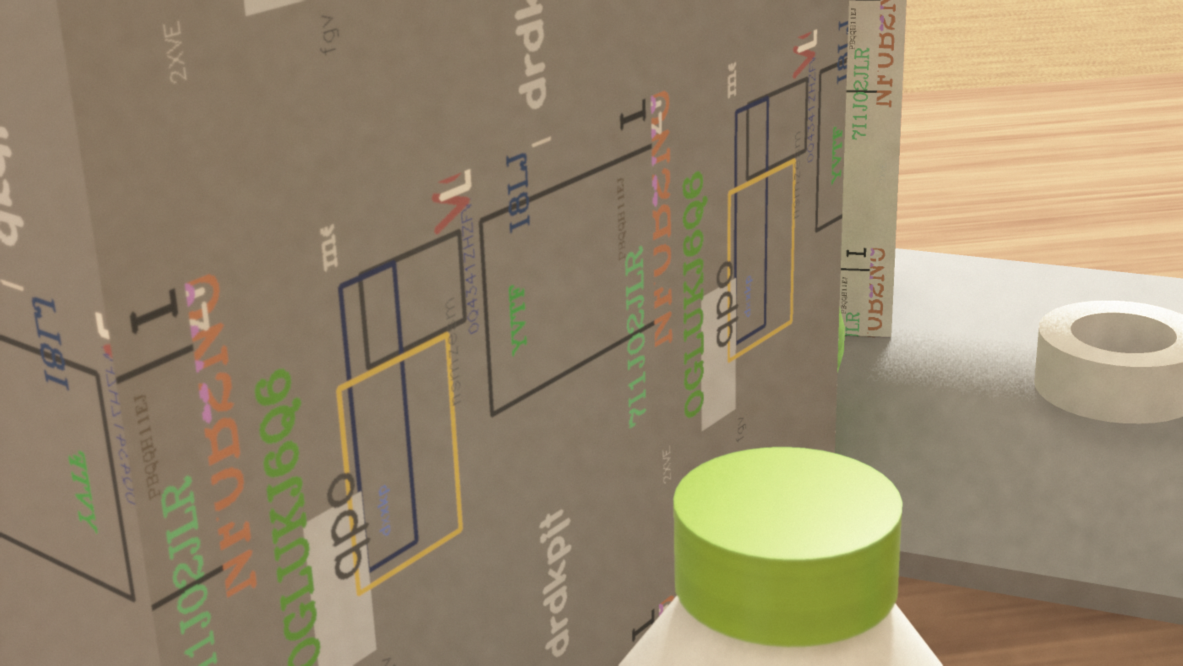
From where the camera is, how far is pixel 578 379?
0.320 meters

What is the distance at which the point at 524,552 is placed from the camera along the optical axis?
0.319m

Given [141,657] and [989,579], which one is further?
[989,579]

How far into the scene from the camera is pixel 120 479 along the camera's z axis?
24.0 cm

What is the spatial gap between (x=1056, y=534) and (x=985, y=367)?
0.107 meters

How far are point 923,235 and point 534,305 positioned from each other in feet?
1.361

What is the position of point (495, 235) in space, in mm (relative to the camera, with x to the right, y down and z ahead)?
(-16, -17, 291)

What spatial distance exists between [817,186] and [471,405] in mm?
117

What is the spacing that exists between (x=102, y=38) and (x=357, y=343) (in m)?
0.070

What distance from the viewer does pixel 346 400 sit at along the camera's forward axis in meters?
0.270

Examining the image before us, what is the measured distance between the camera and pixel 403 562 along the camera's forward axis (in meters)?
0.291

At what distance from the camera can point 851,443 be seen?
510mm

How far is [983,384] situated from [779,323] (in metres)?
0.188

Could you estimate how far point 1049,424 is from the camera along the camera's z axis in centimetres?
51.8

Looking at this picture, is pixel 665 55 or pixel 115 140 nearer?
pixel 115 140

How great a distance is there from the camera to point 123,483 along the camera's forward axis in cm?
24.0

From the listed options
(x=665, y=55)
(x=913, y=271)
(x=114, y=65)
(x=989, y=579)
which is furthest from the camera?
(x=913, y=271)

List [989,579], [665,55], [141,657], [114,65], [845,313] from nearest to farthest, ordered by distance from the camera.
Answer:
[114,65] → [141,657] → [665,55] → [989,579] → [845,313]

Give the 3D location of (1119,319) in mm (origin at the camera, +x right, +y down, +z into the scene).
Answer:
(170, -4, 548)

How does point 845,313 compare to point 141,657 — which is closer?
point 141,657

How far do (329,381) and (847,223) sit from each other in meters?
0.328

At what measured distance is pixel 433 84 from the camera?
0.270m

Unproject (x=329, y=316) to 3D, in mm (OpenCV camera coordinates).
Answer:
(-40, -3, 263)
